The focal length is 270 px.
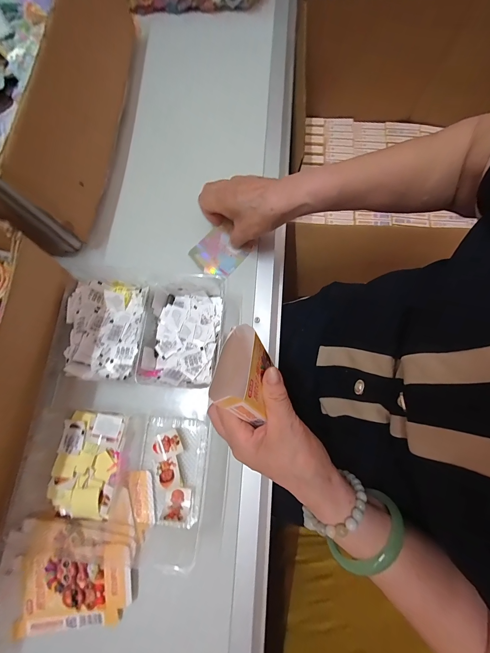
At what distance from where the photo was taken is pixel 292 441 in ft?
0.750

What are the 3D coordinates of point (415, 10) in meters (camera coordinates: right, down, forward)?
(0.337, -0.627, 0.541)

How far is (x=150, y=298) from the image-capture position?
1.159 ft

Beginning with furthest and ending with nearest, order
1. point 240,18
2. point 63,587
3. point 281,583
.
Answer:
point 281,583
point 240,18
point 63,587

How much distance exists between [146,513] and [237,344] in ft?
0.815

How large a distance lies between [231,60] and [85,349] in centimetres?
64.2

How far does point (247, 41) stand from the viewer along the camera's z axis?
547 mm

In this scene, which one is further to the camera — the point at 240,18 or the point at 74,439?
the point at 240,18

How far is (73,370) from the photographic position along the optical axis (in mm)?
338

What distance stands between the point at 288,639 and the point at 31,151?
2.941 feet

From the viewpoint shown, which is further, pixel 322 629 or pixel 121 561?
pixel 322 629

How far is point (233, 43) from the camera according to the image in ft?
1.796

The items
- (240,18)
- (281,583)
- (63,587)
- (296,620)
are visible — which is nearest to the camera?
(63,587)

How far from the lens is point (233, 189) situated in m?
0.337

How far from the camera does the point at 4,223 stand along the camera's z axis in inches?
10.13

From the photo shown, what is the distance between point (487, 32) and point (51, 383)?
105.4cm

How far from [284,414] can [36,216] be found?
363 millimetres

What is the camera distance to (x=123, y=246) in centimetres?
45.4

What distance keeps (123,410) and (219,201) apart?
0.950 ft

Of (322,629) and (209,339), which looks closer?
(209,339)

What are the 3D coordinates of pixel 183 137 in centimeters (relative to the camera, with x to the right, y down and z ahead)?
(-13.1, -40.4, 58.3)

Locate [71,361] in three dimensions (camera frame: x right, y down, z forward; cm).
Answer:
(-21.8, 4.5, 34.3)

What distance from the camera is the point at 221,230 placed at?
1.295 feet
